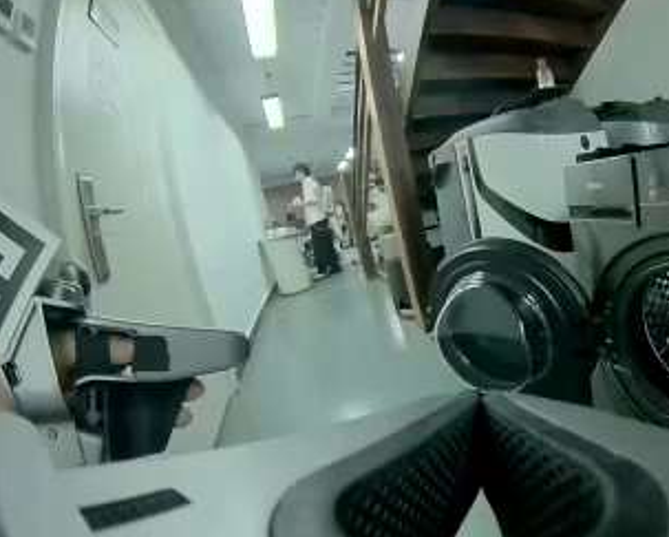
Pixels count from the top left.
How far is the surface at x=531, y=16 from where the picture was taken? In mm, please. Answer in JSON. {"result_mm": 1431}
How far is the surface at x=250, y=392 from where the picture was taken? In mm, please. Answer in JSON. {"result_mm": 2215}
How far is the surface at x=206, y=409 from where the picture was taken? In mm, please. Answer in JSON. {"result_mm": 1785}
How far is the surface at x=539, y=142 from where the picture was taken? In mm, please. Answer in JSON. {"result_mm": 888}
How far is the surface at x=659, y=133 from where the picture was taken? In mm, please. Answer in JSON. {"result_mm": 977}
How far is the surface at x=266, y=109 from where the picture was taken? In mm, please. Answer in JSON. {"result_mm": 4532}
